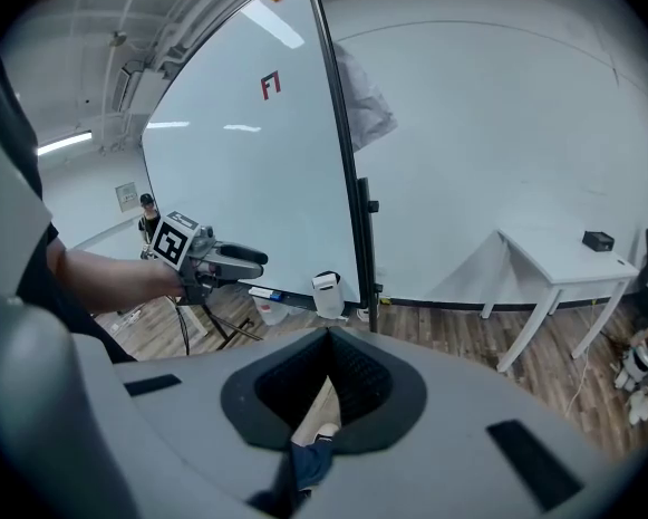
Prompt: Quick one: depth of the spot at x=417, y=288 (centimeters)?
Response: 132.7 centimeters, roughly.

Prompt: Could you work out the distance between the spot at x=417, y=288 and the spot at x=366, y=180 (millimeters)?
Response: Somewhere around 1324 millimeters.

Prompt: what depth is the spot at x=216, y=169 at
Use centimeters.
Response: Its depth is about 43.2 centimeters.

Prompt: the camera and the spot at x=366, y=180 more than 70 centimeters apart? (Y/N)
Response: N.

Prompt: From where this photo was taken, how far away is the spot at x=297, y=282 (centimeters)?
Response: The spot at x=297, y=282 sits about 50.6 centimeters away.

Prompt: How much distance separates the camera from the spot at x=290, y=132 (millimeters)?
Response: I'd say 298 millimeters.

